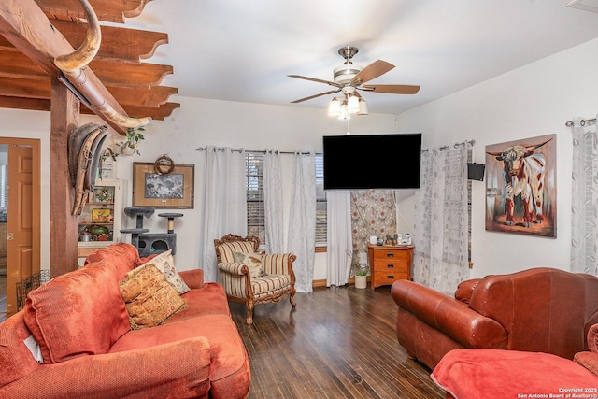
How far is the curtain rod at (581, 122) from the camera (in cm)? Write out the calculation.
Opposite edges: (565, 122), (597, 120)
Physical span ≈ 28.7 cm
Span in pixels = √((597 - 565)² + (122 - 120)²) = 32 px
Focal length ≈ 350 px
Distance from the camera = focal length × physical span / span in pixels = 350 × 28.7 / 32 = 313.9 cm
